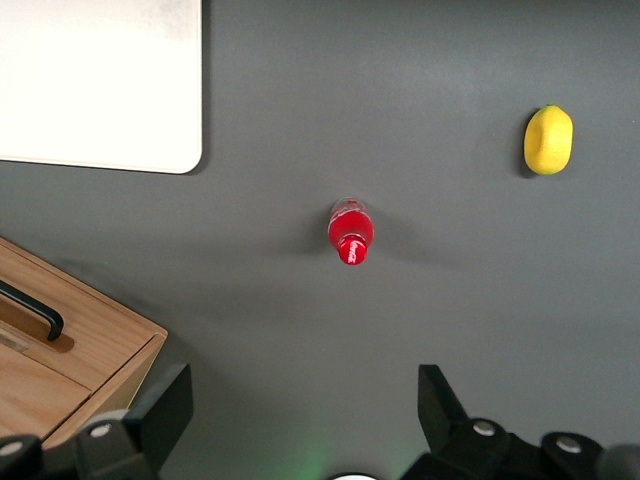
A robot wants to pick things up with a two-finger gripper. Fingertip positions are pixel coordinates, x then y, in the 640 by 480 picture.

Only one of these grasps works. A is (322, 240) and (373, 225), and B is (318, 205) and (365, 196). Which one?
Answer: A

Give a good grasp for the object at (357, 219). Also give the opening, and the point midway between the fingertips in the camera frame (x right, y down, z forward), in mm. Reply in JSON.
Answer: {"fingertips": [[317, 234], [386, 241]], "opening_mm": 71, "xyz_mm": [27, -2, 393]}

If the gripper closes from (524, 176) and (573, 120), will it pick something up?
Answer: Yes

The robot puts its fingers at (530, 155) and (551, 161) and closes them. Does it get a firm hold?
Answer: No

